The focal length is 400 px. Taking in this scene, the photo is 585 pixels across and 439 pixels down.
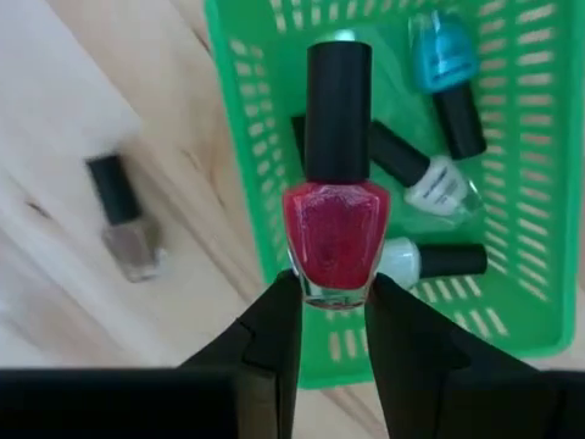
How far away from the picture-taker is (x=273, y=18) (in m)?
0.151

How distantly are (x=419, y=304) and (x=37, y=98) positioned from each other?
190 mm

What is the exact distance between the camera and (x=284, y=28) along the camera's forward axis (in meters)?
0.161

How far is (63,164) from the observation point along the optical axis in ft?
0.628

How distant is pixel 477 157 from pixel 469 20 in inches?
2.27

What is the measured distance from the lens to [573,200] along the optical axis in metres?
0.134

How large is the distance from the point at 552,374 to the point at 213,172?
0.169 metres

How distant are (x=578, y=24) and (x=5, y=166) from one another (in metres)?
0.240

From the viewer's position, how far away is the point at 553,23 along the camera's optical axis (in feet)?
0.407

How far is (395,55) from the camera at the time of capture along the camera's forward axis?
0.170 metres

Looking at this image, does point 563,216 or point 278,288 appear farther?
point 563,216

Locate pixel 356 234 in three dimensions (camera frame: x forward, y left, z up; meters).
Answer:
(0.089, -0.014, -0.003)

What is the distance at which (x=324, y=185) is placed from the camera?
8.9 centimetres

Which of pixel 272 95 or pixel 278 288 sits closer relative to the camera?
pixel 278 288

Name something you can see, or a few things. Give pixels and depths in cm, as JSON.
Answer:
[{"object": "teal bottle", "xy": [444, 55], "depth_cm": 15.7}]

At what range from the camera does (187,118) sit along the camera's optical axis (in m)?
0.183

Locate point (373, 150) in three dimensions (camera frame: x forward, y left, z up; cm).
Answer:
(17.3, -3.5, 3.0)

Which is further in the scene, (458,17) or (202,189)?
(202,189)
